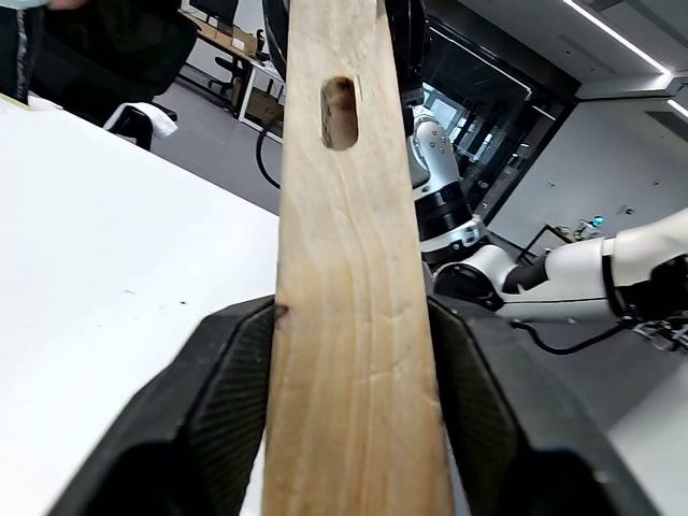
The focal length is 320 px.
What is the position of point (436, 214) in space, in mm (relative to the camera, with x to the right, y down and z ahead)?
(86, -65, 323)

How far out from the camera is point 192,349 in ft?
0.21

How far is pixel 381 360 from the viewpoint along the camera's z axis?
7.6cm

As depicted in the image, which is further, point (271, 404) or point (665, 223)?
point (665, 223)

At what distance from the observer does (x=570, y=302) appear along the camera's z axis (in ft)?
0.97

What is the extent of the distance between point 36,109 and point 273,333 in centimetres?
74.4

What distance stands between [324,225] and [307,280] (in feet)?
0.06

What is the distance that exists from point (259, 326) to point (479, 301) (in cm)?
28.8

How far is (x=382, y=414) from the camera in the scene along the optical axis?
72 millimetres

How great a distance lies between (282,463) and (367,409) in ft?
0.07

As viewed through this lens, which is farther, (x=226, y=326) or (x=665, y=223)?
(x=665, y=223)

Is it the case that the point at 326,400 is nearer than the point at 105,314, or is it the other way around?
the point at 326,400

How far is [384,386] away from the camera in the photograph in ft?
0.24

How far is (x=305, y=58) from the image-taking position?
0.360 ft

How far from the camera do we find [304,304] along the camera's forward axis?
0.08 meters

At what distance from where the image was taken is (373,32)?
113 mm

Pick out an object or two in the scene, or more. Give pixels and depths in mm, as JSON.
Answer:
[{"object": "oval mortise", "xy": [339, 112], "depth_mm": 107}]

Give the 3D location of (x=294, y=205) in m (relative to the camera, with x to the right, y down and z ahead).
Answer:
(-0.016, -0.021, 0.093)
